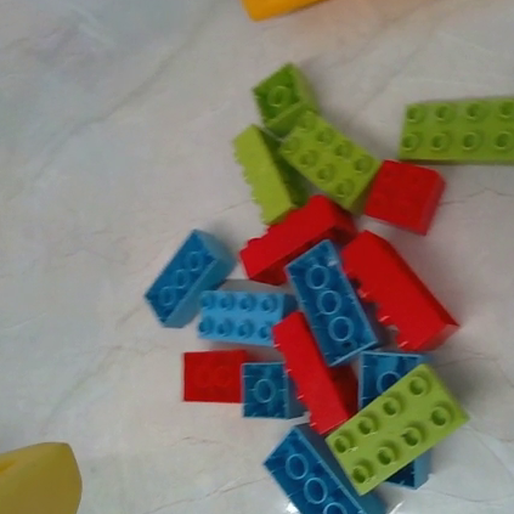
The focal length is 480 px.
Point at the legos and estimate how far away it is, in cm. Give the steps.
Location: (334, 301)
Endpoints: (306, 315), (354, 291)
Size in pixels = sqrt((354 - 306)**2 + (315 - 291)**2) = 54 px
Physical size ~ 2.9 cm
Depth = focal length * physical size / size in pixels = 480 * 2.9 / 54 = 25.8 cm
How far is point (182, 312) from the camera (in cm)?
32.2
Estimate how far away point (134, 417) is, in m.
0.359
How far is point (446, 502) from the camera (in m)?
0.237
